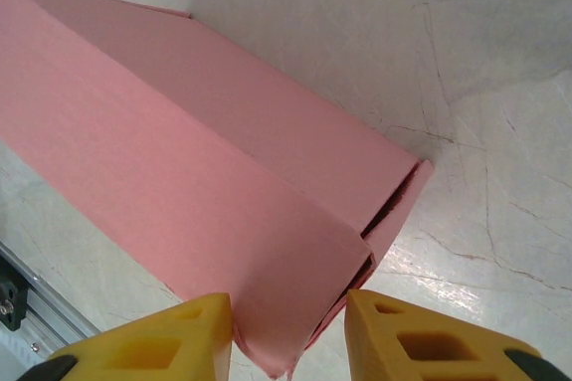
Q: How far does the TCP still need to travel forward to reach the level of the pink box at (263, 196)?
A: 0.5 in
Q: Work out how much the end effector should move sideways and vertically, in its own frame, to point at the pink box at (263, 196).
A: left by 0.2 in, up by 1.0 in
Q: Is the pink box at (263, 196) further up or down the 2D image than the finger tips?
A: up
